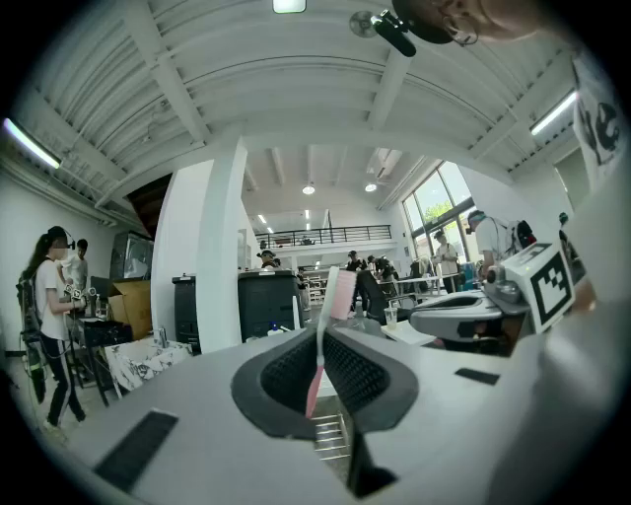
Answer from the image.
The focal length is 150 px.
Question: I need to know if the point at (212, 148) is closer than 9 feet to the camera.
Answer: yes

Question: Camera-to-point at (434, 163) range? Report lengths in feet. Digits only.
Answer: 12.1

Question: What is the depth value of the point at (251, 300)? Report lengths in feet. Digits only.
Answer: 3.7

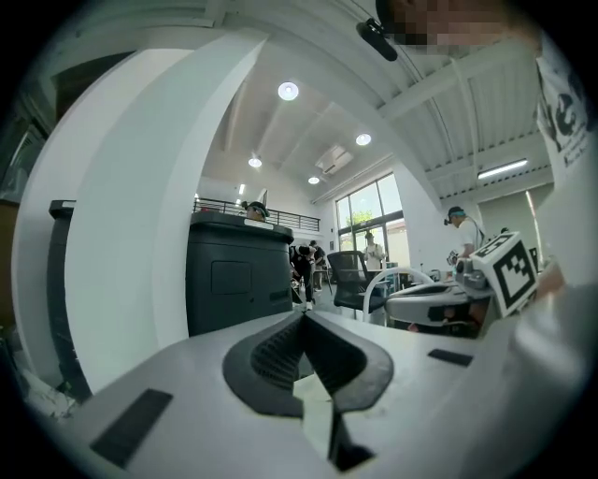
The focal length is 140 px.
Question: I need to know if the black cabinet at (238, 277) is closer than 3 feet to the camera.
Answer: yes

Question: Camera-to-point at (288, 190) range? Report lengths in feet. Digits only.
Answer: 21.8

Question: What is the depth value of the point at (312, 319)? Report lengths in feet. Digits only.
Answer: 0.3

